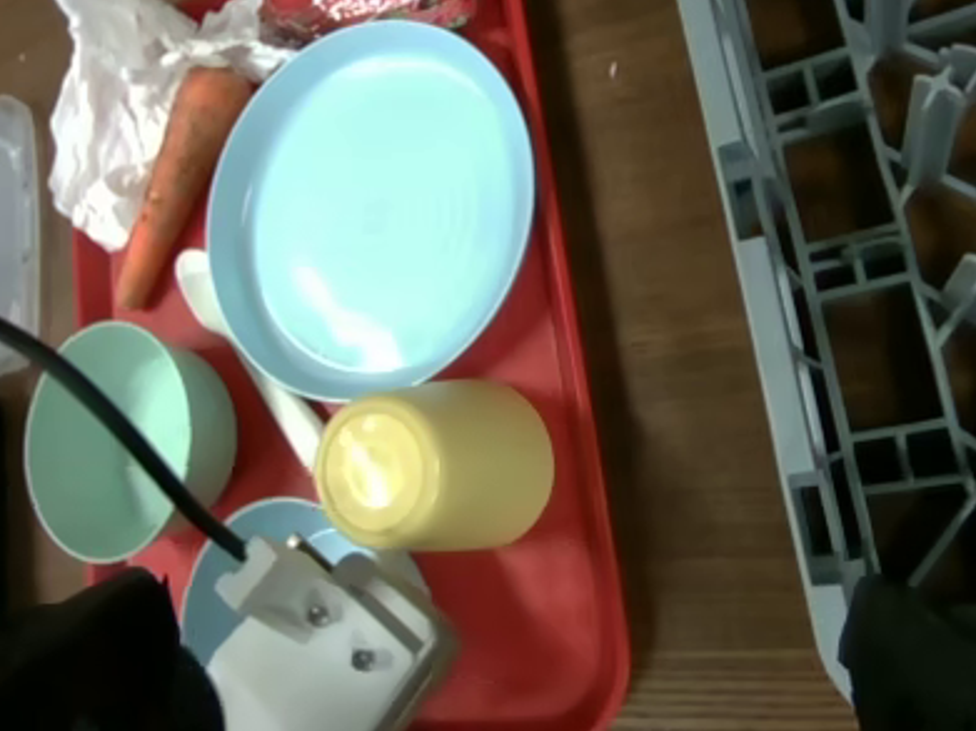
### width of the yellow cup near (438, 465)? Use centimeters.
6.2

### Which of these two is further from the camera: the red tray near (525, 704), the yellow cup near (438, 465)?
red tray

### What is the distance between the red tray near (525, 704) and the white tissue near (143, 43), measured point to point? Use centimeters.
37.7

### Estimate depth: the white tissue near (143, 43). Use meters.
0.425

